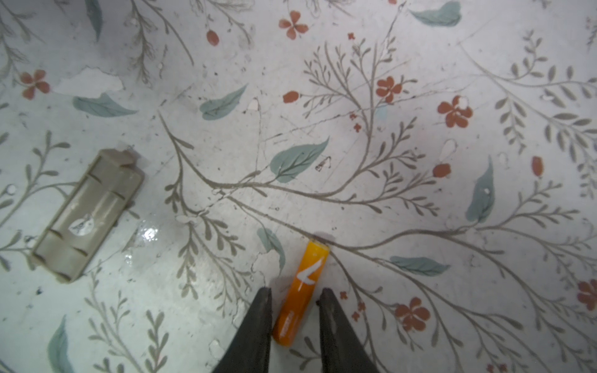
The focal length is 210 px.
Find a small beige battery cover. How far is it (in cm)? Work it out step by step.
Location: (69, 241)
Edges: (67, 198), (111, 227)
Apparent span = sqrt((111 - 67)^2 + (227 - 198)^2) = 53 px
Real span: about 2.5 cm
Distance from the camera = focal length * real span / apparent span = 210 * 2.5 / 53 = 9.9 cm
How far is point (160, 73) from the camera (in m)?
0.105
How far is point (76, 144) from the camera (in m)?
0.102
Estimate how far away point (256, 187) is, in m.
0.102
